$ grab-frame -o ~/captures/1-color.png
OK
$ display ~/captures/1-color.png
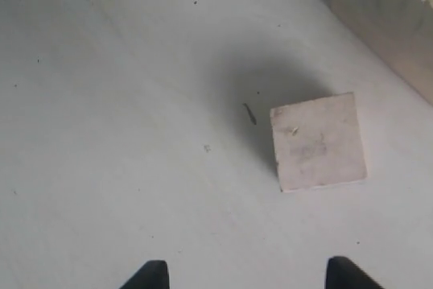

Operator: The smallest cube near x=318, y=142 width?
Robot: about 3.9 cm
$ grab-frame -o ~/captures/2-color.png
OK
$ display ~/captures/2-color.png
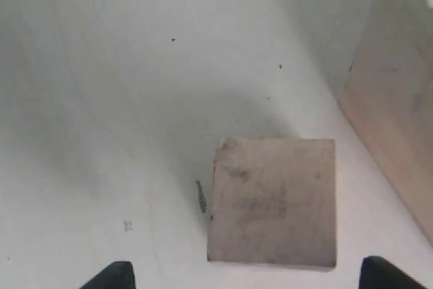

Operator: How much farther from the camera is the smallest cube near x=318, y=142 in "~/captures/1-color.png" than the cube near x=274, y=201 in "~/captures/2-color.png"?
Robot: 5.8 cm
